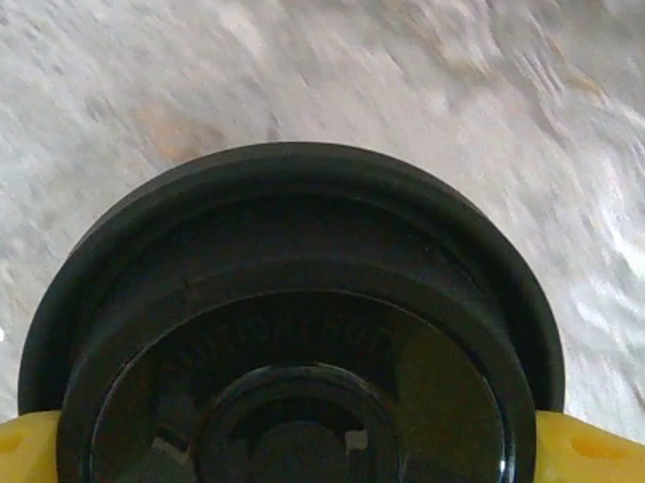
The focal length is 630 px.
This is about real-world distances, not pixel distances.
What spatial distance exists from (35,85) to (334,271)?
13.7cm

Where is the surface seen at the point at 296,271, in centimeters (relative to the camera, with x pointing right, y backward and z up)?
(-0.3, -7.8, -0.4)

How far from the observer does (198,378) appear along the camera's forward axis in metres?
0.083

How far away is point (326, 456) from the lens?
0.088 meters

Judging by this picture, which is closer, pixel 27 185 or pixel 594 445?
pixel 594 445

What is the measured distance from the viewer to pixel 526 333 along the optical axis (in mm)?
103

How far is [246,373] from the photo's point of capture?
0.275 feet

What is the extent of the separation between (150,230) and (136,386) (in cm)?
2.2

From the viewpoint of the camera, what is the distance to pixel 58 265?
0.609 feet

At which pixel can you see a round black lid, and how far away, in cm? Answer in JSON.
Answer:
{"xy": [294, 365], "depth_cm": 8.4}

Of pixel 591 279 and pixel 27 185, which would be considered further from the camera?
pixel 591 279

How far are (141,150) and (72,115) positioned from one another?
0.073ft

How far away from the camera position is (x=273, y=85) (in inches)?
7.28

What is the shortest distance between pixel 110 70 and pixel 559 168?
0.466ft

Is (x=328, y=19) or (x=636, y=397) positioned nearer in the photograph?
(x=328, y=19)

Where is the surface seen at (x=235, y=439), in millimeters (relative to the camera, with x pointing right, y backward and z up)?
(-12, -86, -27)

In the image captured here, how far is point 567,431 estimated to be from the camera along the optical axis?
0.285 ft

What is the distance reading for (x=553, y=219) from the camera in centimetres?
20.7
